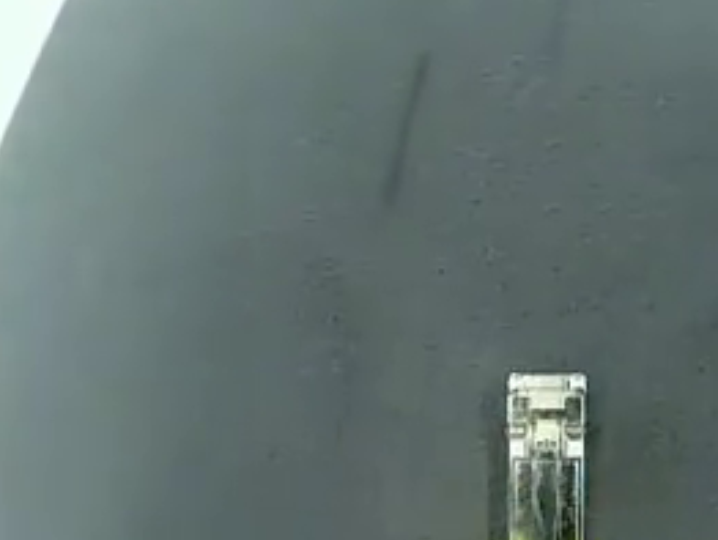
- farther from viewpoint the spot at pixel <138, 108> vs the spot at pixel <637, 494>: The spot at pixel <138, 108>.
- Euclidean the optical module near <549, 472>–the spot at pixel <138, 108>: 0.161 m.
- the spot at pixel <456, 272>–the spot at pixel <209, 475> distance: 0.074 m.
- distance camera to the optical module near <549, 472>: 0.099 m.
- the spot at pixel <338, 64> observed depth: 0.149 m.
